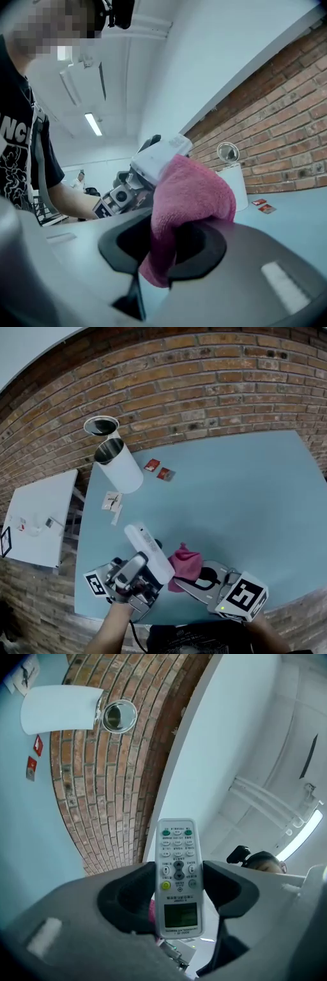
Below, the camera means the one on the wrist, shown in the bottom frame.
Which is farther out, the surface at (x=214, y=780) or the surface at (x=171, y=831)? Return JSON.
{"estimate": "surface at (x=214, y=780)"}
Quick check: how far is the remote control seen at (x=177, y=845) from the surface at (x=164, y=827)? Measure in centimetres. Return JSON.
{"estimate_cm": 2}
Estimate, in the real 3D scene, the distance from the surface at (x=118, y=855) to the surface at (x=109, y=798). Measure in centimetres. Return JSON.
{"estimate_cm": 73}
